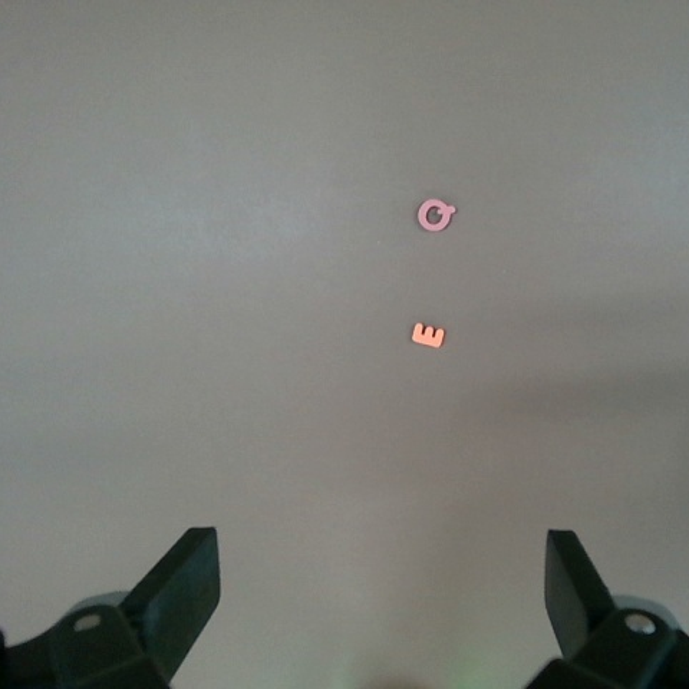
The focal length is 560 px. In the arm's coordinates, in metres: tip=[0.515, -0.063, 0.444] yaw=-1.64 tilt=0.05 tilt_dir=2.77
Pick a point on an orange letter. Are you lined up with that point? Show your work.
Orange letter: pixel (429, 335)
Going straight down, the gripper lands at: (413, 351)
Gap right in the picture ≈ 0.018 m
Gap up in the picture ≈ 0.018 m
Picture right, in the arm's axes = (cos(yaw), sin(yaw)) = (cos(-1.64), sin(-1.64)) = (-0.069, -0.998)
Picture up, in the arm's axes = (-sin(yaw), cos(yaw)) = (0.998, -0.069)
Move = gap right × picture right + gap up × picture up = 0.018 × (-0.069, -0.998) + 0.018 × (0.998, -0.069) = (0.017, -0.019) m
Target = tip + move = (0.515, -0.063) + (0.017, -0.019) = (0.532, -0.082) m
Distance to move = √(0.017² + (-0.019)²) = 0.025 m
Lined up (within 0.02 m)? 0.025 ≥ 0.02, so no
